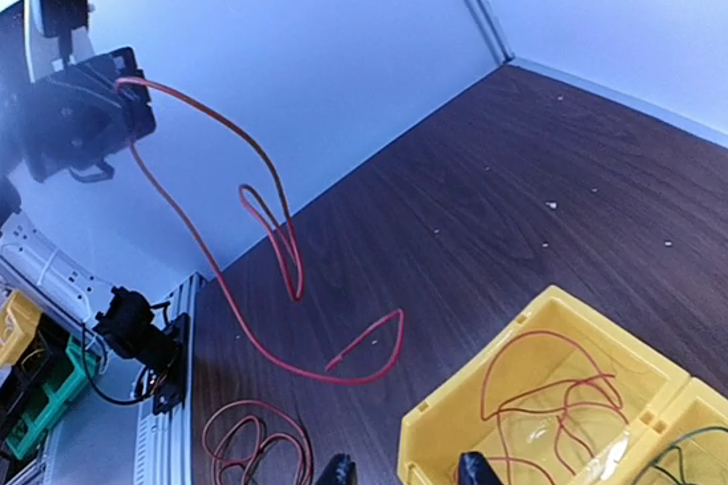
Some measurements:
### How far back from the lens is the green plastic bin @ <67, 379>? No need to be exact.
Roughly 72 centimeters

